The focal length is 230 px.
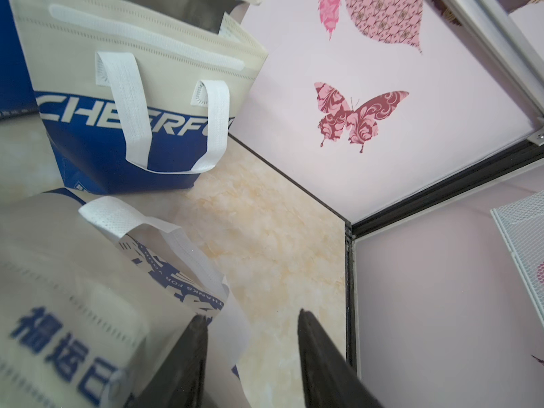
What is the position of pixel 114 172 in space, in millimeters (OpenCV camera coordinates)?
(-209, -39, 284)

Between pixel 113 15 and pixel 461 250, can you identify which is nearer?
pixel 113 15

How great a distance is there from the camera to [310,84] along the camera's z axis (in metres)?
0.480

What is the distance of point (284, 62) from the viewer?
0.457m

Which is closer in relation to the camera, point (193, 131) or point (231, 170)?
point (193, 131)

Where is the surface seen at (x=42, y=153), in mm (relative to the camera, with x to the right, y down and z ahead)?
(-333, -68, 300)

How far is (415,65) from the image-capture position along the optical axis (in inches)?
16.96

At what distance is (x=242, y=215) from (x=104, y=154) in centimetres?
26.8

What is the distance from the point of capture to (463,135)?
1.647ft

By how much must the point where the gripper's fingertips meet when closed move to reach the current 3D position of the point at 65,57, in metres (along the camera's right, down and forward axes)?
(-0.157, -0.157, 0.069)

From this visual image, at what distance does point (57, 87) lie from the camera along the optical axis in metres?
0.180

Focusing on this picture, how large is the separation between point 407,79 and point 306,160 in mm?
255

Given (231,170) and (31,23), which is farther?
(231,170)

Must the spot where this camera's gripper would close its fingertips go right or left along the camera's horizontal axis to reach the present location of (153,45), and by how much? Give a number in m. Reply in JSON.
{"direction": "left", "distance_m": 0.093}

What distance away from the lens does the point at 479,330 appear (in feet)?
1.358

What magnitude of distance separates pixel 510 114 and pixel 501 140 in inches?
2.13

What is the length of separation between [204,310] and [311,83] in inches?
18.29

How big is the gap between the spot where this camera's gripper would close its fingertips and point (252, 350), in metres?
0.318

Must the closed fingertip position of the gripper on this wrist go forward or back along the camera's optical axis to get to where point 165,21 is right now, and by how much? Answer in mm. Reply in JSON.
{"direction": "forward", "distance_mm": 78}

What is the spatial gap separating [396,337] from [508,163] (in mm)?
389

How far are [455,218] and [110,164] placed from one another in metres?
0.657

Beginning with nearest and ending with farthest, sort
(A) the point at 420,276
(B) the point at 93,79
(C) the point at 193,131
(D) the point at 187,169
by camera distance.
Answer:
1. (B) the point at 93,79
2. (C) the point at 193,131
3. (D) the point at 187,169
4. (A) the point at 420,276

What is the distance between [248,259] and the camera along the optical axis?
1.417ft

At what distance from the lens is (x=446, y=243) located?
524 mm

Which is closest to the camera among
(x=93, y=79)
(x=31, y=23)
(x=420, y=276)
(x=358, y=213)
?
(x=31, y=23)

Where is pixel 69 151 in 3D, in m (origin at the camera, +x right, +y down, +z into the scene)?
(-0.231, -0.056, 0.238)

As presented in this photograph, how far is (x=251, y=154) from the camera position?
0.572 m
